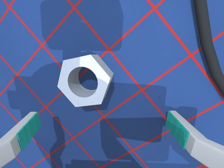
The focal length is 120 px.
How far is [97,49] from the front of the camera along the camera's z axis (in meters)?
0.102

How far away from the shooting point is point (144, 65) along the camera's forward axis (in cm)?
10.0

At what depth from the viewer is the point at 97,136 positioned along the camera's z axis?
0.124 m

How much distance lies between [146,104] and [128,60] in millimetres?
43

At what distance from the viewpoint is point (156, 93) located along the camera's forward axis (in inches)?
4.12

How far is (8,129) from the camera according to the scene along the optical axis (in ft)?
0.459

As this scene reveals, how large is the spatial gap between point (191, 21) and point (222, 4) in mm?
20

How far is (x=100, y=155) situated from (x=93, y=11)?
142mm

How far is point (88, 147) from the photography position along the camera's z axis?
0.424 ft

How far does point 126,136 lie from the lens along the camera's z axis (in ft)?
0.392

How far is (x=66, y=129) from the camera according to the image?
0.128 meters

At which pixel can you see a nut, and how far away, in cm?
(74, 85), 10.1 cm

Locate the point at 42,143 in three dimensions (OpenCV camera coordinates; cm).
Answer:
(-8.3, 7.1, 13.8)

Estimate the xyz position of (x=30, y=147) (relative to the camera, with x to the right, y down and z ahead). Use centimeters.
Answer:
(-10.1, 7.8, 14.2)

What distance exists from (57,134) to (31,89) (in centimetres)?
5.8
